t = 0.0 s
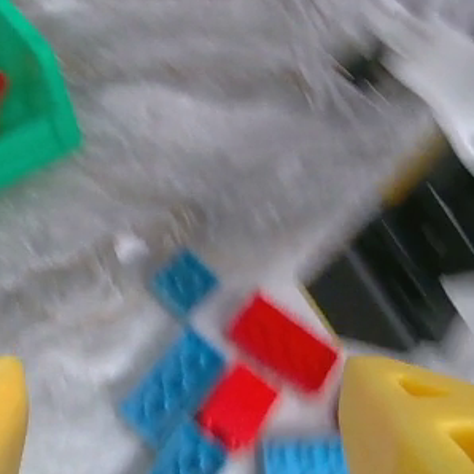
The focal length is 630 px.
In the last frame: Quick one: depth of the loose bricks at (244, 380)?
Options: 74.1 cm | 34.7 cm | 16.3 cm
34.7 cm
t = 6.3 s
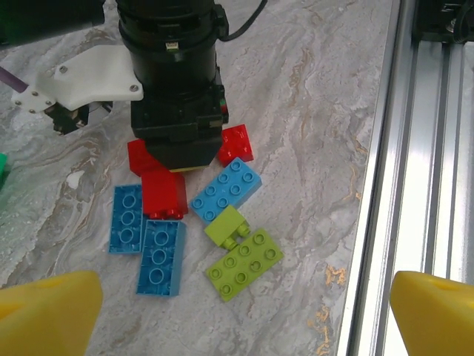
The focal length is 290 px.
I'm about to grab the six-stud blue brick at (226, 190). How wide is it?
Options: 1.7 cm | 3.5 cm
3.5 cm
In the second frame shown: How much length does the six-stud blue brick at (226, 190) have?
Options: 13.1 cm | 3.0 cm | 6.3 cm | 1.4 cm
6.3 cm
